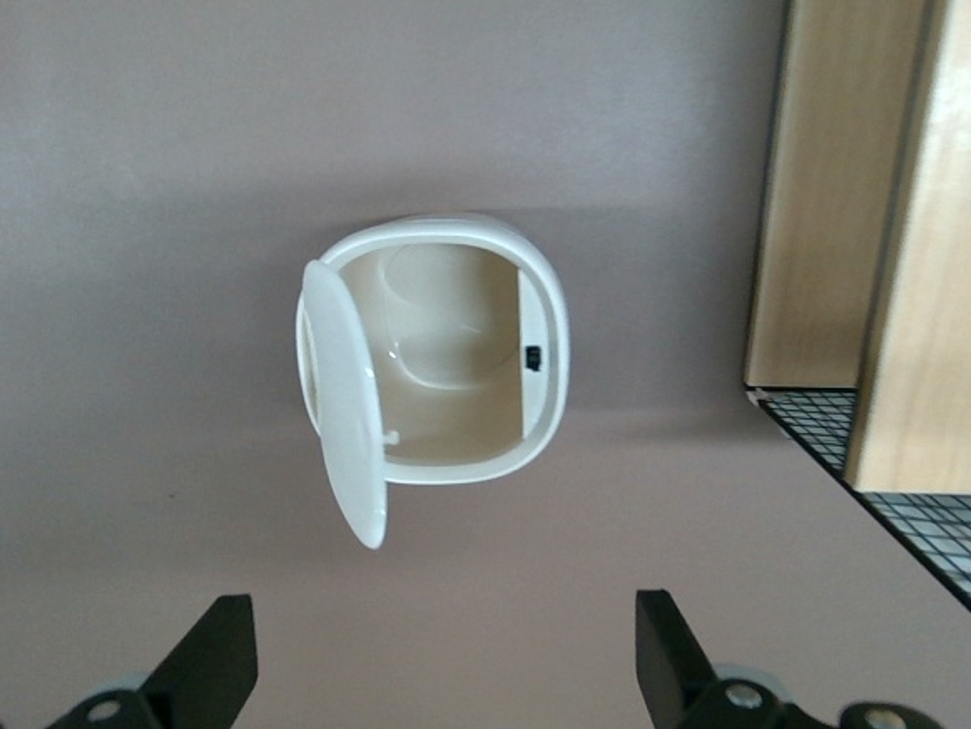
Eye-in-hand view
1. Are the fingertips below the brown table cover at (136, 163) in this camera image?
Yep.
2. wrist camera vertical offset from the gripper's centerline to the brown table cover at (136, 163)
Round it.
15 centimeters up relative to the gripper axis.
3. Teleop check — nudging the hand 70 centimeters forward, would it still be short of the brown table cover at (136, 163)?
Nope
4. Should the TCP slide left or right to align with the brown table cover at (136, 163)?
That's left.
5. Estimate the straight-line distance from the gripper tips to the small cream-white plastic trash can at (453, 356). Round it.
The small cream-white plastic trash can at (453, 356) is 30 centimeters away.
